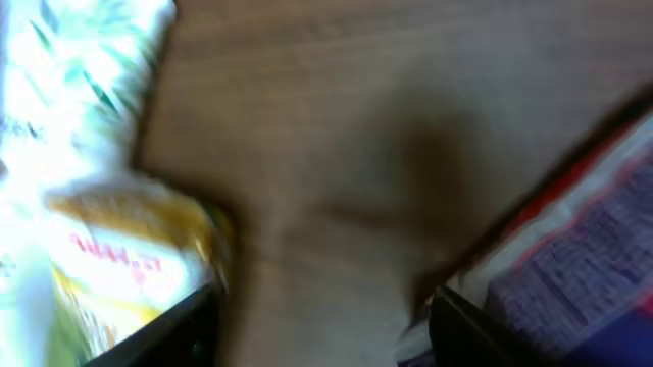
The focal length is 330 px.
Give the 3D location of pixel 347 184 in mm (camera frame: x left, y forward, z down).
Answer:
(-9, 124, 1)

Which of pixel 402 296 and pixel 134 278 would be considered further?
pixel 402 296

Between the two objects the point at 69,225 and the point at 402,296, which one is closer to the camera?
the point at 69,225

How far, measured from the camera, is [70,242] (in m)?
0.103

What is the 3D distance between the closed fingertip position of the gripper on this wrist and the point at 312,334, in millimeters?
51

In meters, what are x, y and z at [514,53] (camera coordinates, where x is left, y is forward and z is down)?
(-0.060, 0.104, -0.041)

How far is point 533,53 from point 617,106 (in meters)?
0.029

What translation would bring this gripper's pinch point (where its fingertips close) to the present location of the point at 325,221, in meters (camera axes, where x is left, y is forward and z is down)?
(-0.001, 0.034, -0.019)

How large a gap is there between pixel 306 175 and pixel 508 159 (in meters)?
0.071

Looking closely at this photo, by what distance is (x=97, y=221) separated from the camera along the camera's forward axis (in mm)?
103

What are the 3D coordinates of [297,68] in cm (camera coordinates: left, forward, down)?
(1.0, 12.4, -4.3)

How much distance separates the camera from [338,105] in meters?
0.122

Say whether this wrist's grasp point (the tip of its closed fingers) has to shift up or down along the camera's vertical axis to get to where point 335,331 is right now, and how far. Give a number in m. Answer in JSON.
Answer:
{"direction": "down", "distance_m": 0.026}

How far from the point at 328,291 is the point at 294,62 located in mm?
90

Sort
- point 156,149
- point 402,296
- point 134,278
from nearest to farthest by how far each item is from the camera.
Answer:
1. point 134,278
2. point 402,296
3. point 156,149

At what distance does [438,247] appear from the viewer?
11.8cm

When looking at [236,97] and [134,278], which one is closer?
[134,278]

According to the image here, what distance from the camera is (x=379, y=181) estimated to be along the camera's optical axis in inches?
4.76

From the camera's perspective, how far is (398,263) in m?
0.123

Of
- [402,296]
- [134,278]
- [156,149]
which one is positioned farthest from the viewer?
[156,149]

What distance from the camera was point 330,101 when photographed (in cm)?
12.2

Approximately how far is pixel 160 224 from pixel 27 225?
0.222ft

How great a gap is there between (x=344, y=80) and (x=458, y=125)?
4.3 cm

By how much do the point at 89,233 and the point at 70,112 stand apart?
5.5 centimetres

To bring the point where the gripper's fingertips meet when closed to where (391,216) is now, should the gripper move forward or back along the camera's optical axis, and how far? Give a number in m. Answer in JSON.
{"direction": "forward", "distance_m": 0.026}

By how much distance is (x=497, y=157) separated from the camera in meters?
0.109

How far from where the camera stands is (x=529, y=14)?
101 mm
